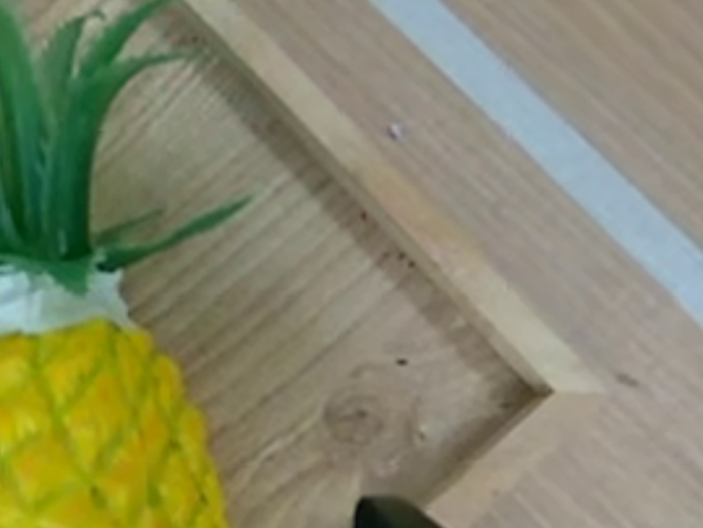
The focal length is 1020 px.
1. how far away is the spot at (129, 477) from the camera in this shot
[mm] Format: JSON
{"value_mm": 162}
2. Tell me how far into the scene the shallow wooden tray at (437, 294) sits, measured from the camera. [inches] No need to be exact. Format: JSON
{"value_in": 9}
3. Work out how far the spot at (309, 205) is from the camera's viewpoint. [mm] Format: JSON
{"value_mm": 227}
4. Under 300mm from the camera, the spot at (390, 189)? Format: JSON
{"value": true}
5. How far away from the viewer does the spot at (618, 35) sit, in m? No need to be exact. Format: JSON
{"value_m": 0.25}
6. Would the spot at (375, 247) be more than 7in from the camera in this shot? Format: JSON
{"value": true}
